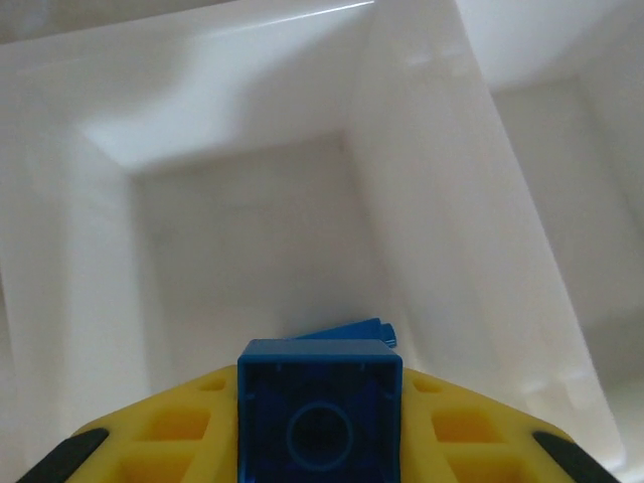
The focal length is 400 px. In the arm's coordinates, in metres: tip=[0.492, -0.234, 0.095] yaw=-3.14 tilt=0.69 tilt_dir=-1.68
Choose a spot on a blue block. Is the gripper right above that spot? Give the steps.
Blue block: pixel (318, 399)
Going straight down, the gripper lands at: (318, 389)
Offset right in the image ~ -0.002 m
Offset up in the image ~ 0.001 m
Image right, in the arm's axes = (cos(yaw), sin(yaw)) = (cos(-3.14), sin(-3.14)) = (-1.000, -0.002)
Image up, in the arm's axes = (-sin(yaw), cos(yaw)) = (0.002, -1.000)
Move = offset right * image right + offset up * image up = -0.002 * (-1.000, -0.002) + 0.001 * (0.002, -1.000) = (0.002, -0.001) m
Goal = tip + move = (0.492, -0.234) + (0.002, -0.001) = (0.494, -0.235) m
Distance to move = sqrt(0.002**2 + (-0.001)**2) = 0.002 m
Lined up (within 0.02 m)? 0.002 < 0.02, so yes
